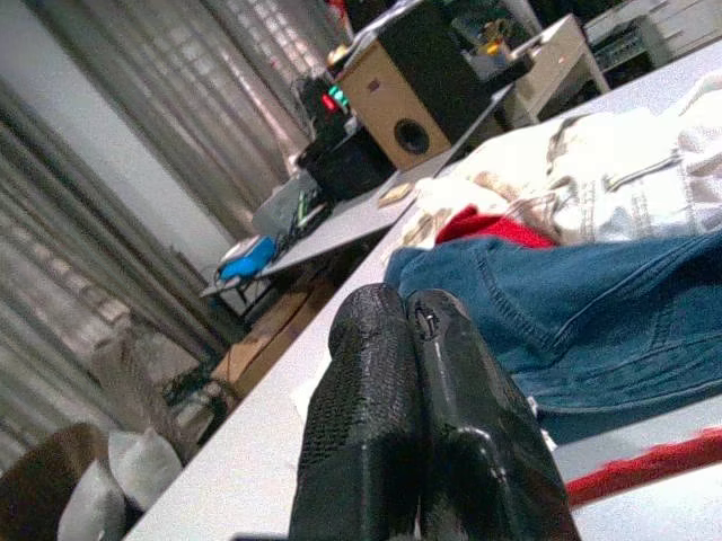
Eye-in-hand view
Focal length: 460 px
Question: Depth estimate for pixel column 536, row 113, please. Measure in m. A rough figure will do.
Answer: about 1.19 metres

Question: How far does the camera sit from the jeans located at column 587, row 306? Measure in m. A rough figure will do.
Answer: about 0.28 metres

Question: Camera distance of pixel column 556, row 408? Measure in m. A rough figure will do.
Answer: about 0.27 metres

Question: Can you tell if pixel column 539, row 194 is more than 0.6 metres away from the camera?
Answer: no

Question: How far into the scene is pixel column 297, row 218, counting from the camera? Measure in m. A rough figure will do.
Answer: about 1.50 metres

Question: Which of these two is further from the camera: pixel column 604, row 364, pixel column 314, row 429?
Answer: pixel column 604, row 364

